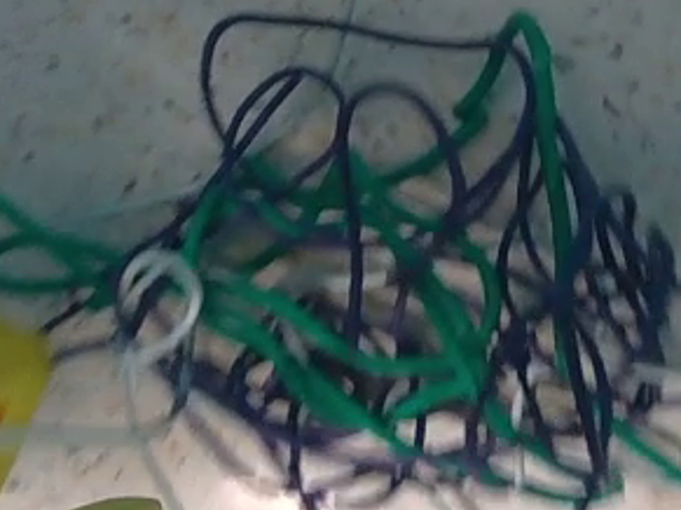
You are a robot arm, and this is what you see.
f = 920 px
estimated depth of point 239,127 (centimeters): 18.9
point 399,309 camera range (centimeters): 18.0
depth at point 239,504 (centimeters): 19.7
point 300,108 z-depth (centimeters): 18.4
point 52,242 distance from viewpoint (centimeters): 20.5
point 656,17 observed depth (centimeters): 16.0
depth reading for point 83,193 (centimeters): 20.3
